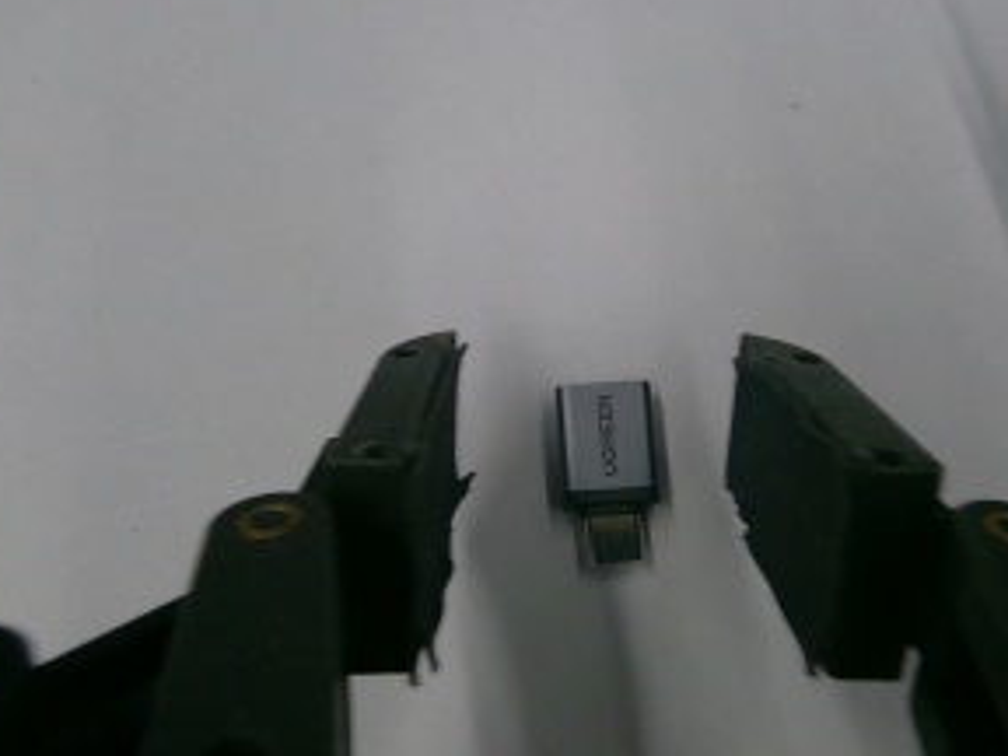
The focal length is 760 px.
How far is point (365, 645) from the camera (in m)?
0.070
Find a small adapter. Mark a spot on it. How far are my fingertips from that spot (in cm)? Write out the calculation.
Where the fingertips would meet: pixel (579, 394), depth ≈ 11.2 cm
Small adapter: pixel (607, 411), depth ≈ 11.3 cm
Forward = object depth − fingertip depth = 11.3 − 11.2 = 0.1 cm
Right of the fingertips ≈ 0.4 cm
Down from the fingertips ≈ 0.3 cm
Straight-line distance = √(forward² + right² + down²) = √(0.1² + 0.4² + 0.3²) = 0.5 cm
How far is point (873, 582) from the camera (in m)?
0.070
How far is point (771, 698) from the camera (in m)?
0.107
